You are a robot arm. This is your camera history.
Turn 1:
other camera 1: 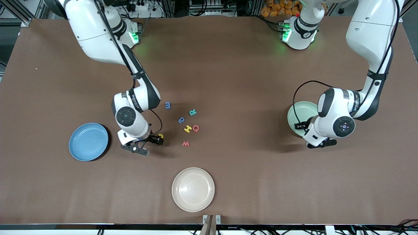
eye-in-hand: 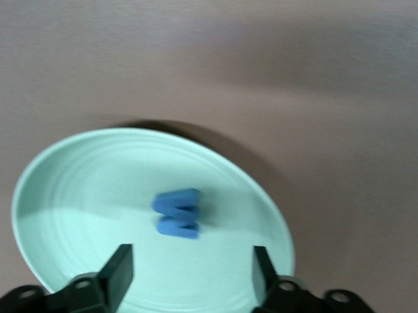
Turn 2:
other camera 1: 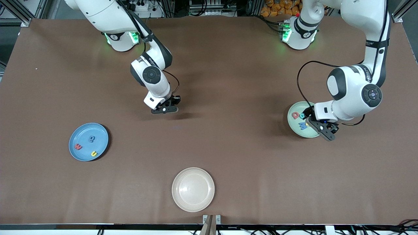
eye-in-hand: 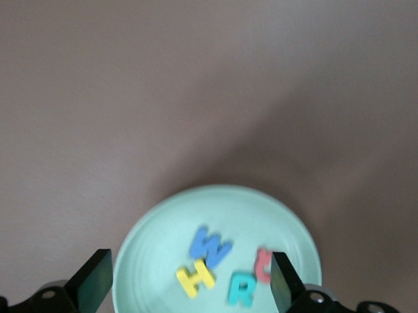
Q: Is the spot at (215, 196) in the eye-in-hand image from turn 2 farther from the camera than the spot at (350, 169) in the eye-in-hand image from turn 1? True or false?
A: true
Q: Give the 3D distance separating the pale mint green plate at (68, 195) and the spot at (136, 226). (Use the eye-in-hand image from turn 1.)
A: 5.3 centimetres
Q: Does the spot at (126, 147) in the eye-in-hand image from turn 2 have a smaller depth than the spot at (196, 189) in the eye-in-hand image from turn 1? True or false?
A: false
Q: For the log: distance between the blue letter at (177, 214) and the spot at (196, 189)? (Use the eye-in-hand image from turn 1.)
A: 2.2 centimetres
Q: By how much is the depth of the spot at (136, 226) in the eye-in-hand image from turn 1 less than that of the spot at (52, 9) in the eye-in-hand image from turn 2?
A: 4.9 centimetres
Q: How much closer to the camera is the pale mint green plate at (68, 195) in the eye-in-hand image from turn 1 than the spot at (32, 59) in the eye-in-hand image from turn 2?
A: 6.0 centimetres
